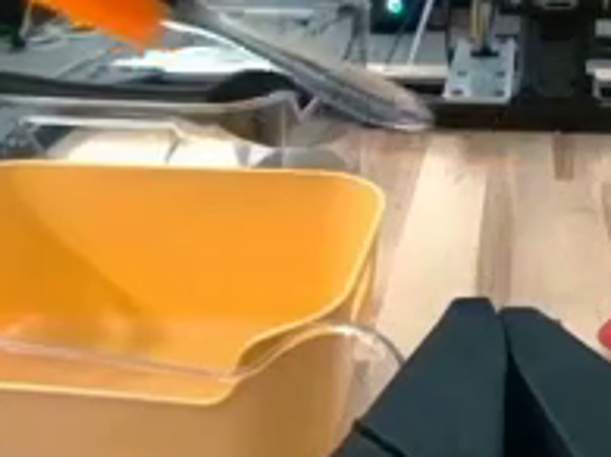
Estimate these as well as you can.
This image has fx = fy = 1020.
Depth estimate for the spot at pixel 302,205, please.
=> 46.3 cm
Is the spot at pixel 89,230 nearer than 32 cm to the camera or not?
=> no
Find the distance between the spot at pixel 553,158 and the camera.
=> 67.2 cm
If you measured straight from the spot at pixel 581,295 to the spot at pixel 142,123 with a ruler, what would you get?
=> 26.8 cm
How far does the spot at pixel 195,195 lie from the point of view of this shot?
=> 47.9 cm
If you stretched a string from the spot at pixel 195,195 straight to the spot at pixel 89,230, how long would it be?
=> 5.9 cm
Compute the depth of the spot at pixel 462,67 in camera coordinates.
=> 78.7 cm
